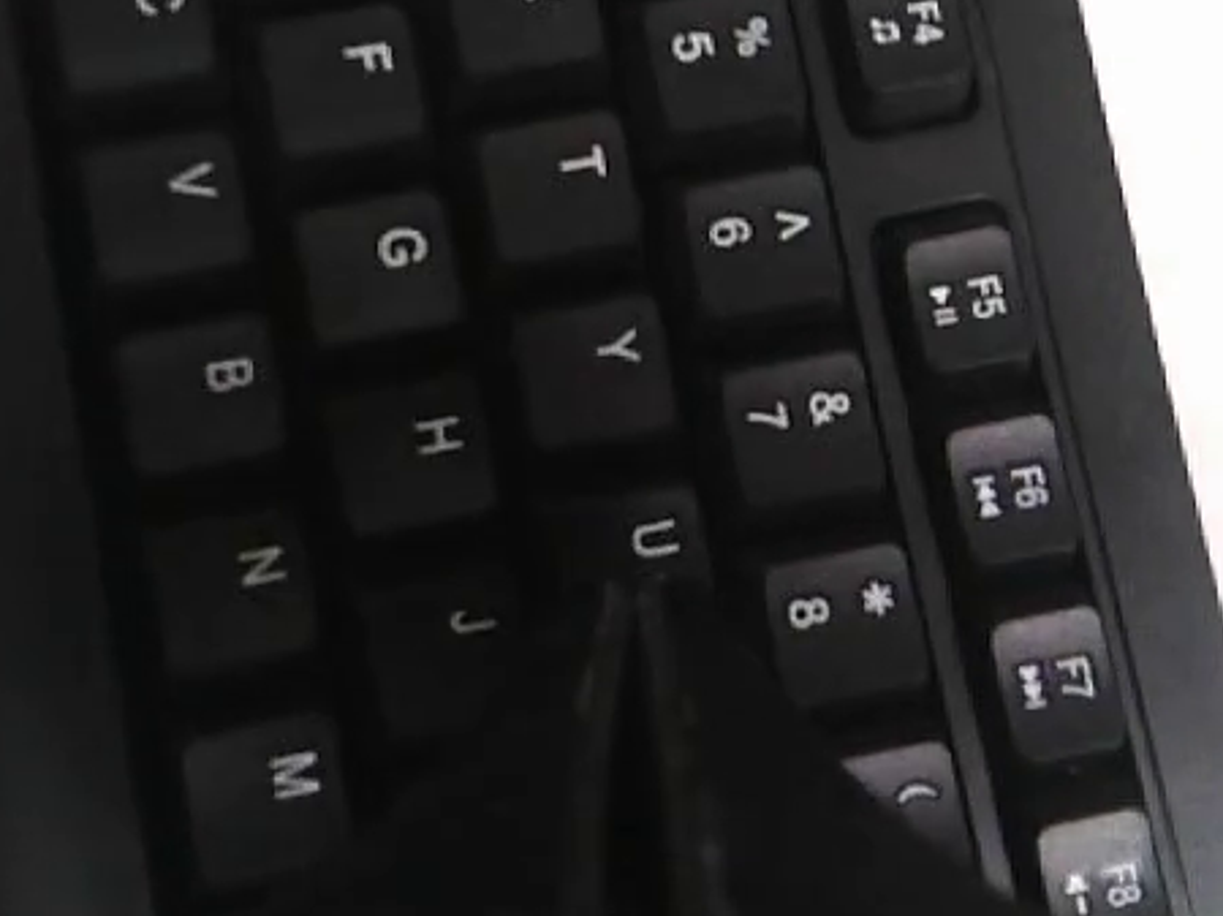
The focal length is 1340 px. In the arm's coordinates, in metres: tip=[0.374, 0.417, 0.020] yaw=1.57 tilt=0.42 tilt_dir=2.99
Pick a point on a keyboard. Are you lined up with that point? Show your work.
Keyboard: at (392, 210)
Going straight down, the gripper lands at: (620, 728)
Error right in the picture ≈ -0.023 m
Error up in the picture ≈ 0.049 m
Picture right, in the arm's axes = (cos(yaw), sin(yaw)) = (cos(1.57), sin(1.57)) = (0.001, 1.000)
Picture up, in the arm's axes = (-sin(yaw), cos(yaw)) = (-1.000, 0.001)
Move = error right × picture right + error up × picture up = -0.023 × (0.001, 1.000) + 0.049 × (-1.000, 0.001) = (-0.049, -0.023) m
New position = tip + move = (0.374, 0.417) + (-0.049, -0.023) = (0.325, 0.394) m
Length of the move = √((-0.049)² + (-0.023)²) = 0.054 m
Lined up (within 0.02 m)? 0.054 ≥ 0.02, so no
